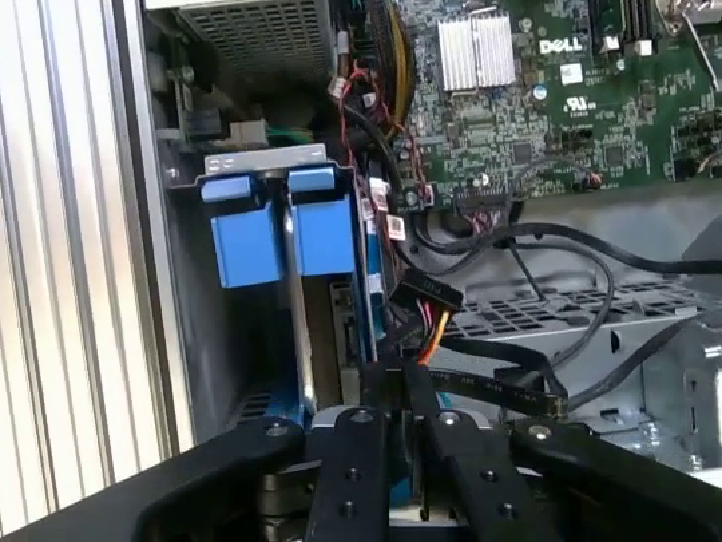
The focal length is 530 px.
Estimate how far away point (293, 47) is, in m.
0.24
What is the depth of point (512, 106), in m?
0.33
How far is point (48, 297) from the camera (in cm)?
34.9
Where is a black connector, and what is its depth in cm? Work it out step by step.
Position in the image: (415, 287)
Opposite edges: (399, 283), (455, 312)
Apparent size = sqrt((455 - 399)^2 + (312 - 283)^2) = 63 px
True size ≈ 2.2 cm
Distance from the camera = focal length * true size / apparent size = 530 * 2.2 / 63 = 18.5 cm
